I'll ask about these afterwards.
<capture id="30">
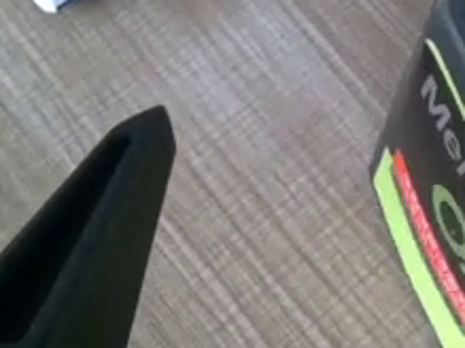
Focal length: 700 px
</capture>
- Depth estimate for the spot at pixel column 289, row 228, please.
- The depth of the spot at pixel column 289, row 228 is 0.185 meters.
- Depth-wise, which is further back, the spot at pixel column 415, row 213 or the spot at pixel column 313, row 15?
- Between the spot at pixel column 415, row 213 and the spot at pixel column 313, row 15, the one lying at greater depth is the spot at pixel column 313, row 15.
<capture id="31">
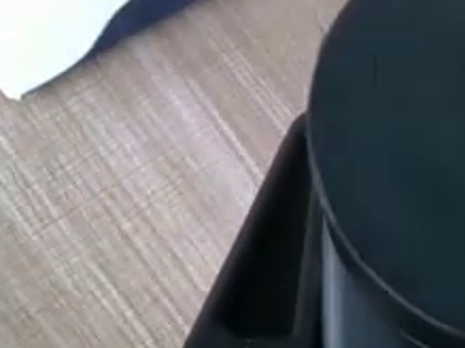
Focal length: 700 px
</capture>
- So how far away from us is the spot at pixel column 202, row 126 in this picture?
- The camera sees the spot at pixel column 202, row 126 at a depth of 0.266 meters.
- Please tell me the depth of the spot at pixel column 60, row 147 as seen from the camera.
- Seen from the camera, the spot at pixel column 60, row 147 lies at a depth of 0.255 meters.
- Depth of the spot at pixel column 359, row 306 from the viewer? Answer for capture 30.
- The depth of the spot at pixel column 359, row 306 is 0.178 meters.
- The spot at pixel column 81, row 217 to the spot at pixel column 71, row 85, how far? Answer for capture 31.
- Taking depth into account, the spot at pixel column 81, row 217 and the spot at pixel column 71, row 85 are 0.048 meters apart.
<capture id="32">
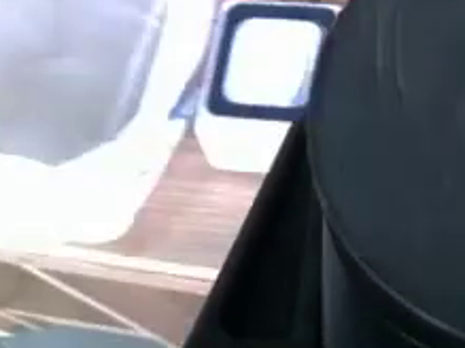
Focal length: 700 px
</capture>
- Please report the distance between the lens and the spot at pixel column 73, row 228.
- The spot at pixel column 73, row 228 is at a depth of 0.496 meters.
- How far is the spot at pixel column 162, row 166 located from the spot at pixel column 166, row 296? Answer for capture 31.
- Between the spot at pixel column 162, row 166 and the spot at pixel column 166, row 296, the distance is 0.046 meters.
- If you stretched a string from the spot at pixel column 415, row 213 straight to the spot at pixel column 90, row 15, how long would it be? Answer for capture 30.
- The distance separating the spot at pixel column 415, row 213 and the spot at pixel column 90, row 15 is roughly 0.117 meters.
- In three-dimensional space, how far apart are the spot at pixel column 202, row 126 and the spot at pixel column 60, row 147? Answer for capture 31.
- A straight line from the spot at pixel column 202, row 126 to the spot at pixel column 60, row 147 would be 0.049 meters long.
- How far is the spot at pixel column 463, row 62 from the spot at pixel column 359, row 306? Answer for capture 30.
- The spot at pixel column 463, row 62 and the spot at pixel column 359, row 306 sit about 0.103 meters from each other.
